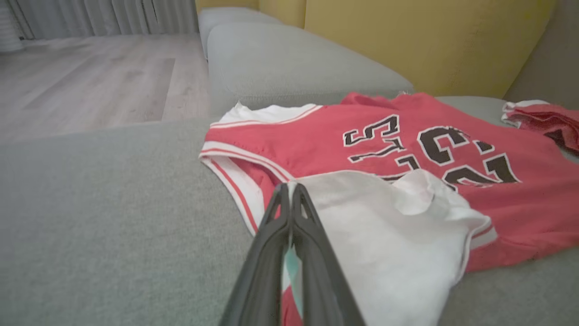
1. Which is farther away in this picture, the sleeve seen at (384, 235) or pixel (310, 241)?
the sleeve seen at (384, 235)
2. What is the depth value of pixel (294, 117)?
roughly 28.5 centimetres
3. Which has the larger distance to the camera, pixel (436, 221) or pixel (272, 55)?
pixel (272, 55)
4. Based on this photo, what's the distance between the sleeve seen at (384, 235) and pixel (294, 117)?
roughly 20.0 centimetres
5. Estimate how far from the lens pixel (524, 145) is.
roughly 25.1 centimetres
